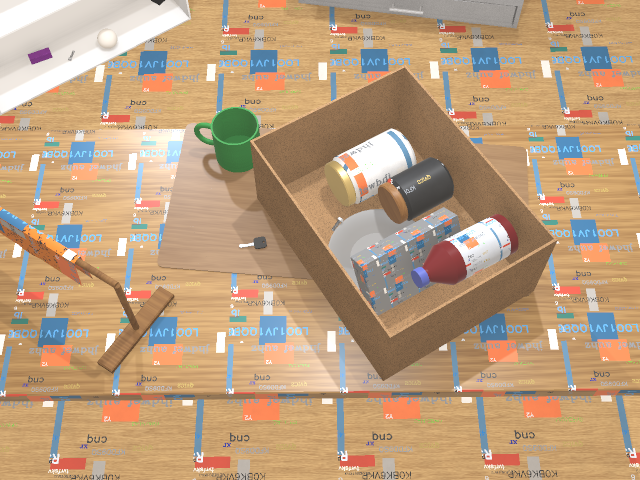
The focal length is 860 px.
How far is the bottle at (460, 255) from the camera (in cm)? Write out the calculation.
True size ≈ 17.8 cm
Edges: (413, 280), (513, 229)
Size in the image = √((513 - 413)² + (280 - 229)²) = 112 px
Distance from the camera = focal length · true size / size in the image = 860 · 17.8 / 112 = 136.7 cm
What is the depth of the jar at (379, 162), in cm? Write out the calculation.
True size ≈ 15.6 cm
Edges: (330, 188), (411, 146)
Size in the image = √((411 - 330)² + (188 - 146)²) = 91 px
Distance from the camera = focal length · true size / size in the image = 860 · 15.6 / 91 = 147.4 cm
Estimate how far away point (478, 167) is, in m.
1.38
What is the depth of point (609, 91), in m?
2.85
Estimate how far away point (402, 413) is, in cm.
230.2
